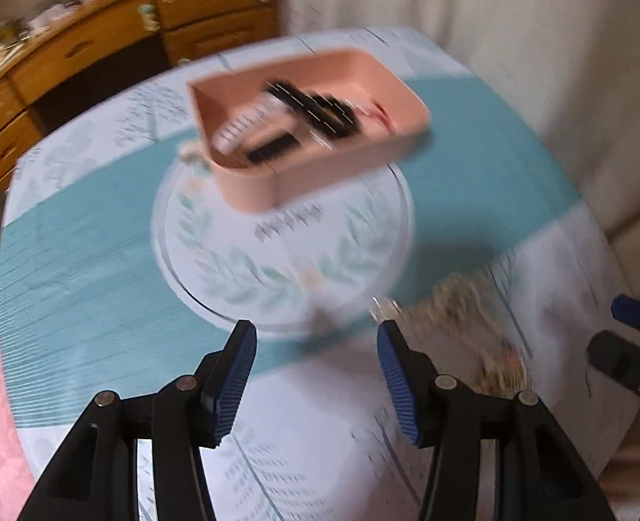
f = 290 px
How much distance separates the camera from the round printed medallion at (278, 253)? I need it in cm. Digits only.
20.5

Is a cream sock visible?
No.

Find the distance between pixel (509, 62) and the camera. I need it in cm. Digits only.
26.1

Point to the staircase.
Not visible.

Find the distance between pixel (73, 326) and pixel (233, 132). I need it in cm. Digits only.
20.3

